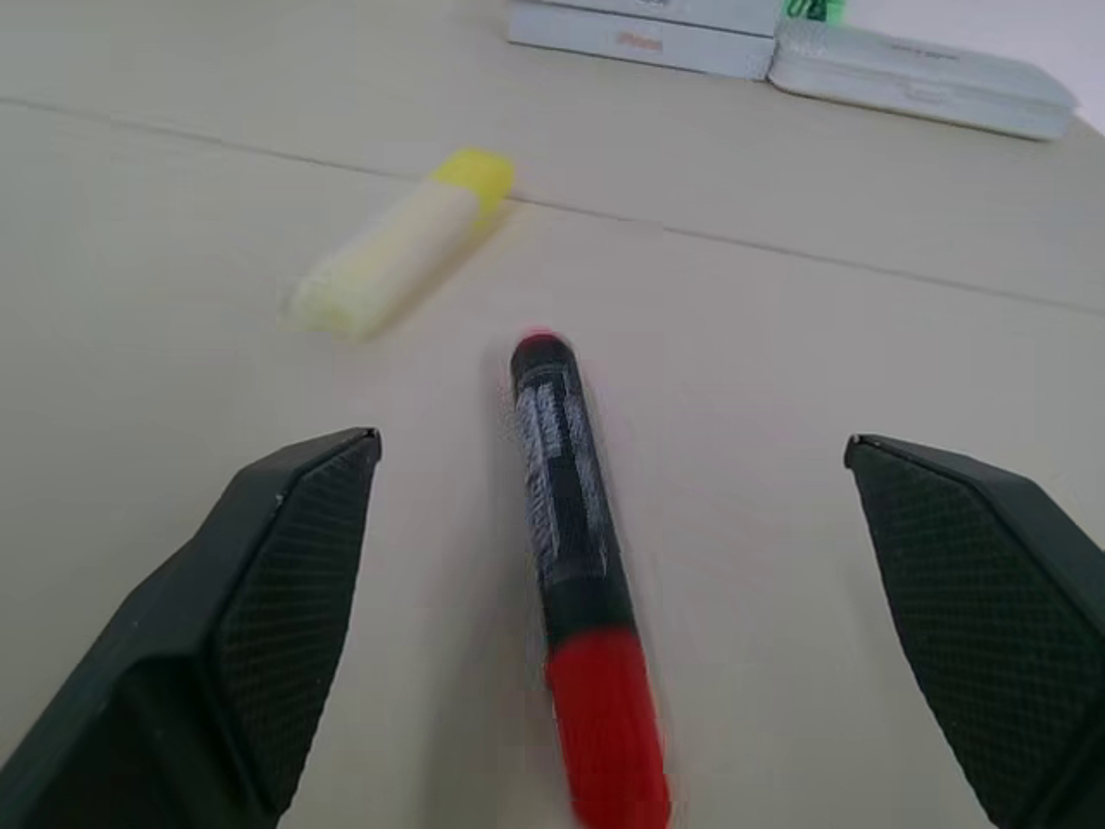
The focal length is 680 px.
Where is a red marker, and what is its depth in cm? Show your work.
Position in the image: (575, 555)
Edge pixels: (539, 593), (625, 575)
Span in pixels = √((625 - 539)² + (593 - 575)²) = 88 px
Real span ≈ 1.8 cm
Depth = focal length · real span / span in pixels = 680 · 1.8 / 88 = 13.9 cm
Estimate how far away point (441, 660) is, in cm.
12.8
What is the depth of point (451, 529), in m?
0.152
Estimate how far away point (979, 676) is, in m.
0.070
